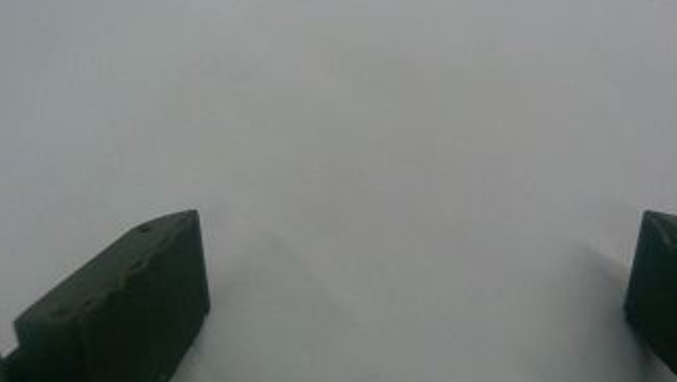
### In this picture, how far from the camera is pixel column 652, row 116?
[1] 22 centimetres [2] 11 centimetres [3] 6 centimetres
[2]

### I want to know how far pixel column 276, row 221 is from pixel column 652, row 116.
[1] 15 centimetres [2] 6 centimetres [3] 10 centimetres
[3]

### Tell me how far it is between pixel column 247, row 376 and pixel column 55, row 38.
[1] 11 centimetres [2] 7 centimetres [3] 28 centimetres [4] 18 centimetres
[1]

### Tell me how far into the scene pixel column 276, row 221 sits, measured from the camera.
[1] 11 centimetres [2] 4 centimetres [3] 6 centimetres
[1]

